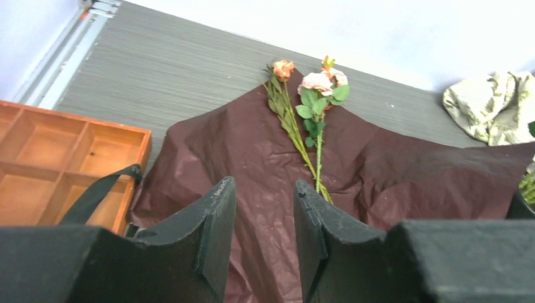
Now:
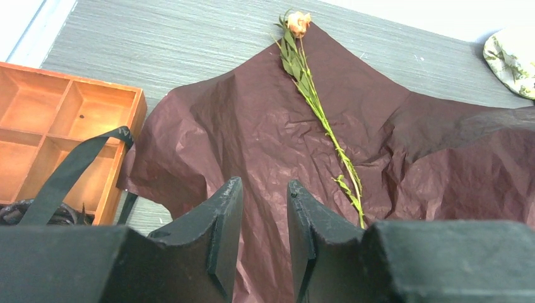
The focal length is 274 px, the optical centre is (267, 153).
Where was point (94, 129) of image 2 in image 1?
[103, 165]
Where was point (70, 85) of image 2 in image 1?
[87, 126]
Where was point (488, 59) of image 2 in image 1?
[447, 107]
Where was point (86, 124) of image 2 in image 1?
[96, 161]
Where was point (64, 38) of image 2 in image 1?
[78, 83]
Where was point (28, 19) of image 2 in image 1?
[44, 65]
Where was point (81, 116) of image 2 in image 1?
[92, 153]
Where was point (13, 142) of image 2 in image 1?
[28, 177]
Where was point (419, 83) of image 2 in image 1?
[390, 127]
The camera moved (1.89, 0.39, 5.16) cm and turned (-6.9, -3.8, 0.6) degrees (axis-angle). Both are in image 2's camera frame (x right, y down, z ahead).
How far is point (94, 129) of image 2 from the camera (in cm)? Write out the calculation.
In image 1: (103, 165)
Lens distortion: small
Without the rotation = (103, 165) rotated by (6.9, 3.8, -0.6) degrees = (127, 134)
Disparity in x = 127 − 94 = 33 px
Pixels from centre = 127 − 267 = -140 px
Depth = (focal length × move right − pixels from centre × move ahead) / disparity = (274 × 1.89 − (-140) × 5.16) / 33 = (517.86 − (-722.4)) / 33 = 1240.26 / 33 = 37.6 cm
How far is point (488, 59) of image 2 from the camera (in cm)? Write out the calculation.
In image 1: (447, 107)
Lens distortion: small
Without the rotation = (447, 107) rotated by (6.9, 3.8, -0.6) degrees = (479, 67)
Disparity in x = 479 − 488 = -9 px, too small to triangulate
Estimated depth ≈ 66.3 cm
